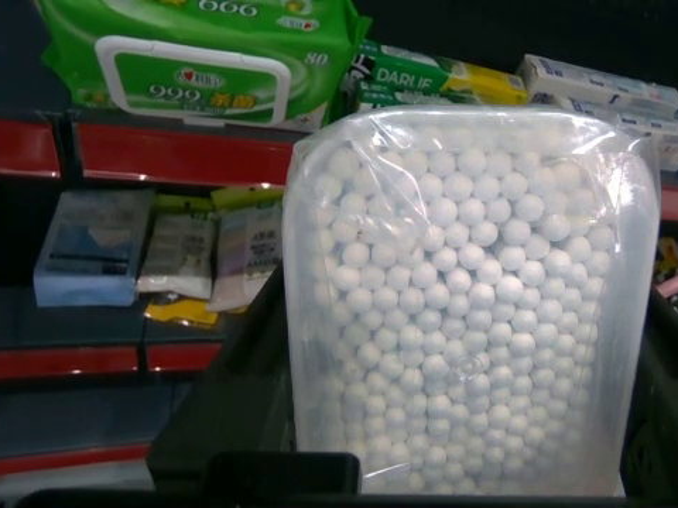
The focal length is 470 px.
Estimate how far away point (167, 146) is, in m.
0.354
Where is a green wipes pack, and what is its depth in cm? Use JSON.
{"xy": [211, 62], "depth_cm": 29.8}
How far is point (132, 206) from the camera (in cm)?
71.8
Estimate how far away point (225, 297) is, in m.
0.677
